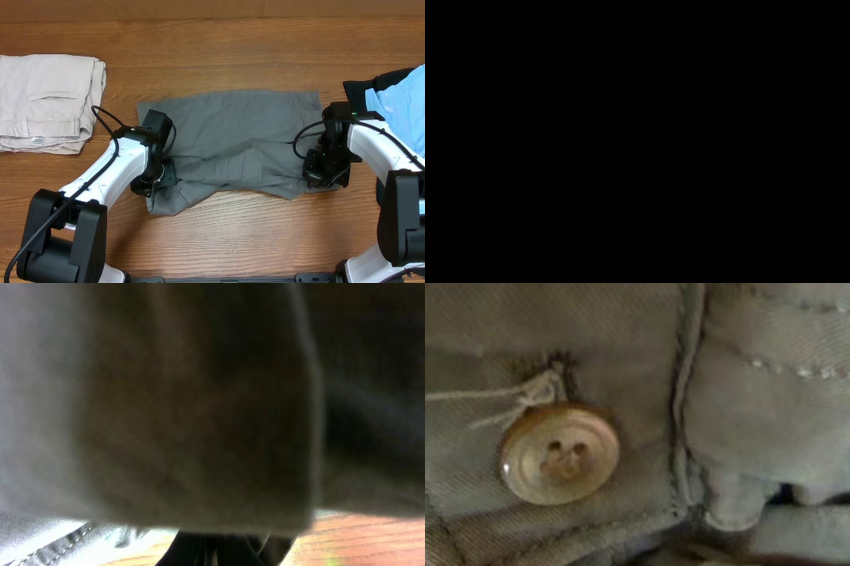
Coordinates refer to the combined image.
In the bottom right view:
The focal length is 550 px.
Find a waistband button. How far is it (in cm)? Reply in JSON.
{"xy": [559, 455], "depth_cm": 9.9}
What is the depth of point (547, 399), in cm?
9.6
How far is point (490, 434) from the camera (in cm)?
9.8
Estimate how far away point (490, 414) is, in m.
0.096
